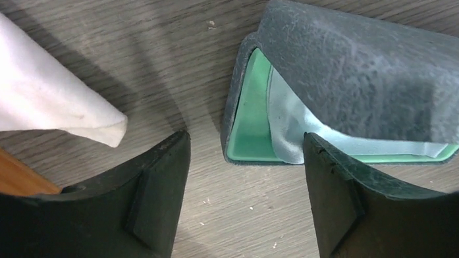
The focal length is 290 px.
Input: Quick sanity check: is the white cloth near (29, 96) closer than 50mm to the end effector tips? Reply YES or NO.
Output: NO.
